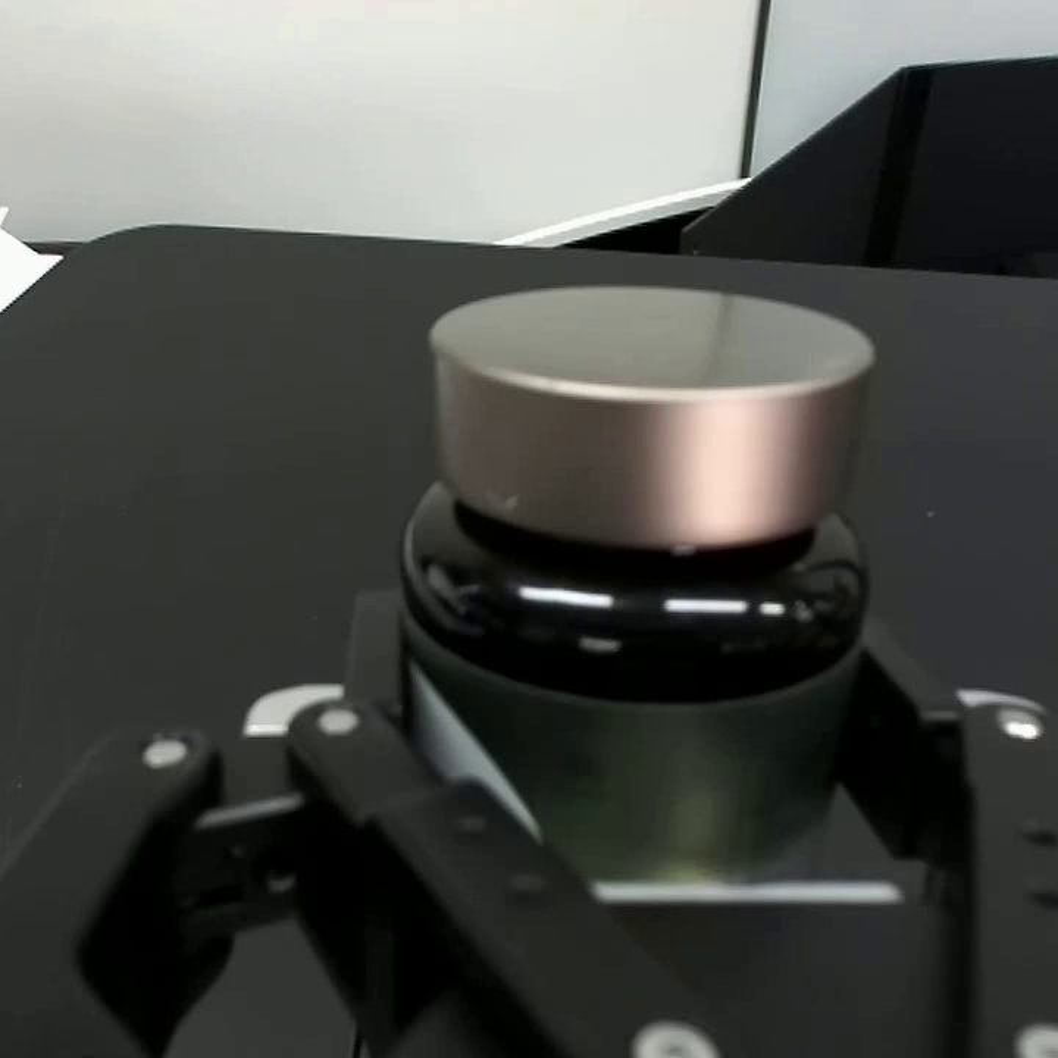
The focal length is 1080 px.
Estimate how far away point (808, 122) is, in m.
1.213
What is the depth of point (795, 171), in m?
1.049
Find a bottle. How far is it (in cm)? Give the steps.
Location: (637, 578)
Endpoints: (402, 578), (866, 589)
Size in the image = sqrt((866 - 402)^2 + (589 - 578)^2) = 464 px
Physical size ≈ 5.7 cm
Depth = focal length * physical size / size in the image = 1080 * 5.7 / 464 = 13.3 cm
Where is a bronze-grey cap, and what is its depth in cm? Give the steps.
Location: (650, 406)
Endpoints: (436, 408), (857, 427)
Size in the image = sqrt((857 - 436)^2 + (427 - 408)^2) = 421 px
Physical size ≈ 5.0 cm
Depth = focal length * physical size / size in the image = 1080 * 5.0 / 421 = 12.8 cm
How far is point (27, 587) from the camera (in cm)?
42.5
